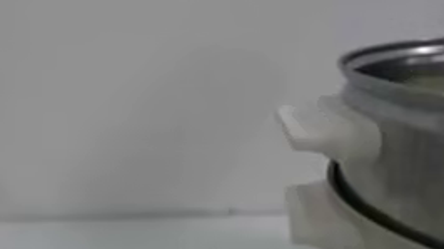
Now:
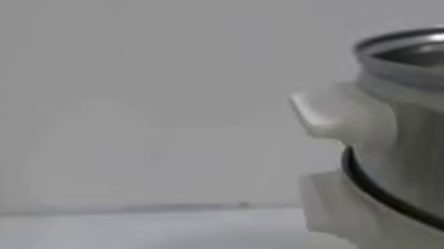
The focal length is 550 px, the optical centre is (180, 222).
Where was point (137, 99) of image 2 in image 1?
[126, 106]
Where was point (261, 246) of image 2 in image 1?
out of view
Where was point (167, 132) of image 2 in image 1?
[155, 139]
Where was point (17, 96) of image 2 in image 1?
[5, 101]
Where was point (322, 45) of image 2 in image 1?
[310, 55]
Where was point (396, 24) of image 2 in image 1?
[383, 34]
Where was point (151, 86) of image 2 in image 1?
[139, 93]
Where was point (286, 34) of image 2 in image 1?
[274, 43]
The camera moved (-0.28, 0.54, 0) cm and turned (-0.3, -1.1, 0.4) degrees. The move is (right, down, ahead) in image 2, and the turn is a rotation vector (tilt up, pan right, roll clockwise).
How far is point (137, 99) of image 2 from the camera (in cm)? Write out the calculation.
In image 1: (126, 106)
Lens distortion: small
Without the rotation = (126, 106) rotated by (0.3, 1.1, -0.4) degrees = (136, 104)
Shift in y = 104 - 99 = 5 px, too small to triangulate
Depth ≈ 64.3 cm
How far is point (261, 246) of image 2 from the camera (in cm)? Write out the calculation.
In image 1: out of view, so can't triangulate
Depth ≈ 58.5 cm
